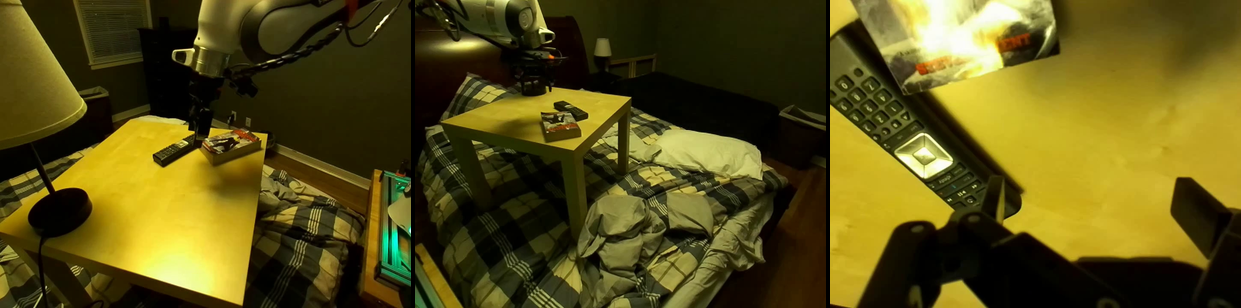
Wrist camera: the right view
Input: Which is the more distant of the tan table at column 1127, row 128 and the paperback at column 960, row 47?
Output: tan table
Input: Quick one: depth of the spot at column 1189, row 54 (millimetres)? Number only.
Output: 225
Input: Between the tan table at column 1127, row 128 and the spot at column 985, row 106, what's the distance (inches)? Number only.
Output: 4.6
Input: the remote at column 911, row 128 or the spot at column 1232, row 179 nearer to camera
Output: remote at column 911, row 128
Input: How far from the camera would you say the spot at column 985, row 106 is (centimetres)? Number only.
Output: 23.8
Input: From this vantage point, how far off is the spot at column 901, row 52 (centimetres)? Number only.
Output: 18.3
